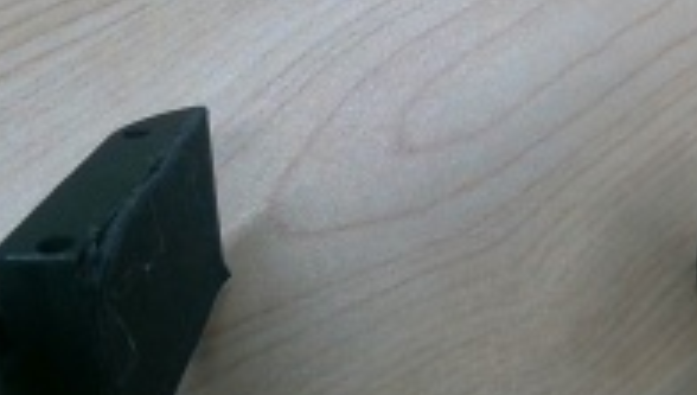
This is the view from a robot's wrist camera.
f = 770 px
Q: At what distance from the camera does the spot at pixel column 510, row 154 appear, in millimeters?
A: 111 mm
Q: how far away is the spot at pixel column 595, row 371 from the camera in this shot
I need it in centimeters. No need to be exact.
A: 10 cm
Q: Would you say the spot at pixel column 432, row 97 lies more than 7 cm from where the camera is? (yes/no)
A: yes
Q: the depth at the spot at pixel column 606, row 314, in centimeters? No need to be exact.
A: 10 cm
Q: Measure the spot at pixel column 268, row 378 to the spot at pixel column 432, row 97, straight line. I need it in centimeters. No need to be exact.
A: 5 cm
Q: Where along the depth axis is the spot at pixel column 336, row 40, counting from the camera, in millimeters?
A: 121 mm
